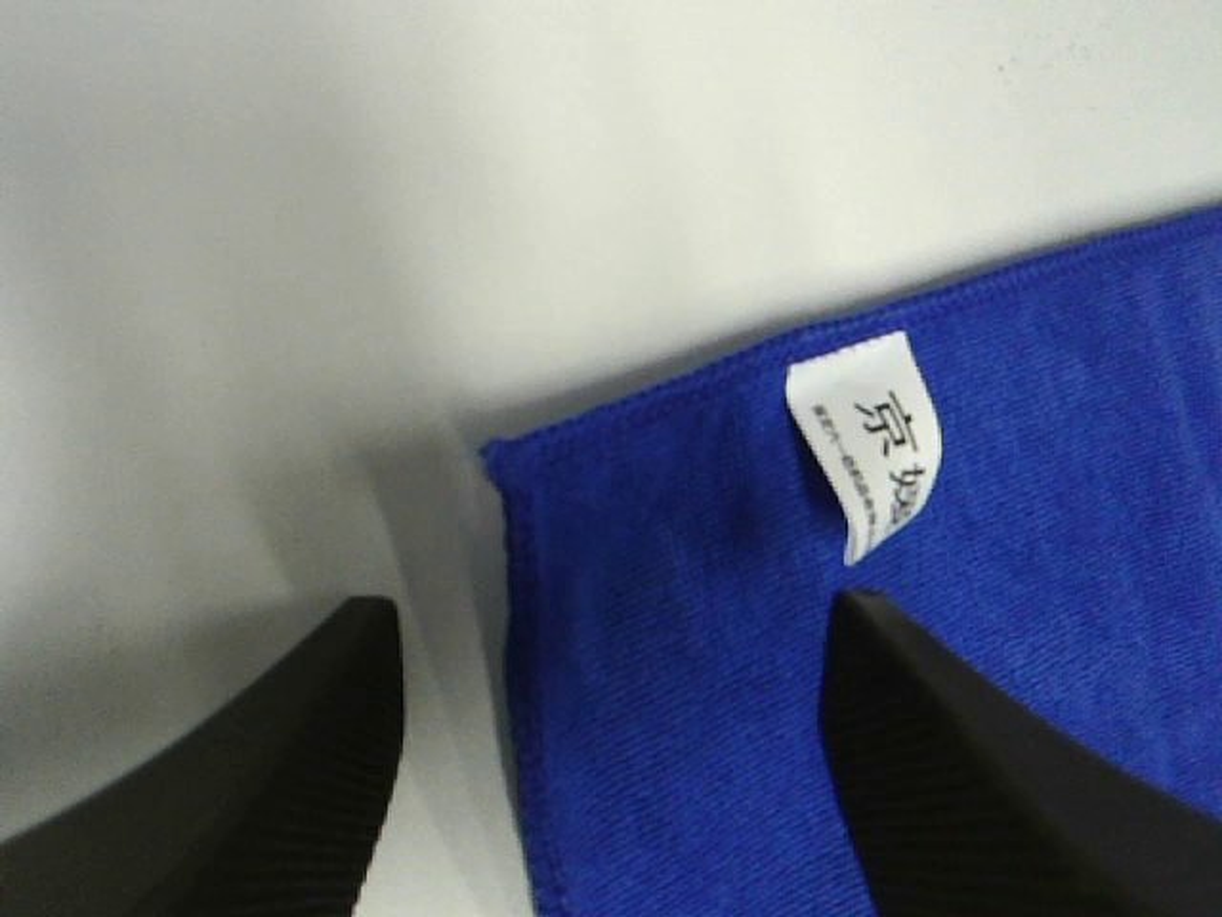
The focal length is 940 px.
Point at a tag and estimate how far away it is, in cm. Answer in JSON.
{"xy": [863, 411], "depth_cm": 15.2}
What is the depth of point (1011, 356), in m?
0.171
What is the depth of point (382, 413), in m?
0.127
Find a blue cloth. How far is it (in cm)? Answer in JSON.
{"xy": [676, 524], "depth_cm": 14.3}
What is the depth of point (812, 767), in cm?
15.4
